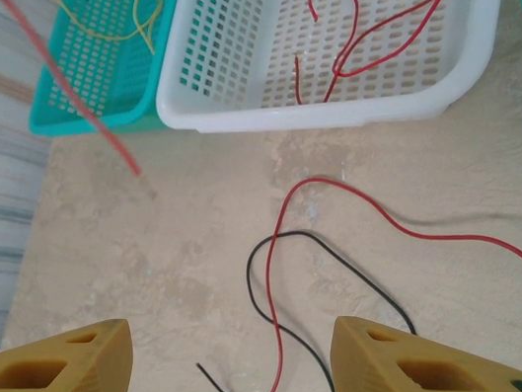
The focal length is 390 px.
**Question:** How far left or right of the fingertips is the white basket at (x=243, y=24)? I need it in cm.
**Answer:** right 1.0cm

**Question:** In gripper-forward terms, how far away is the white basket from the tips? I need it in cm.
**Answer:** around 38.5cm

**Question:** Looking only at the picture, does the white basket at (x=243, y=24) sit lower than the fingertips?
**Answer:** no

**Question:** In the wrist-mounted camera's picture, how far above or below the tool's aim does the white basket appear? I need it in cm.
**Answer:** up 4.9cm

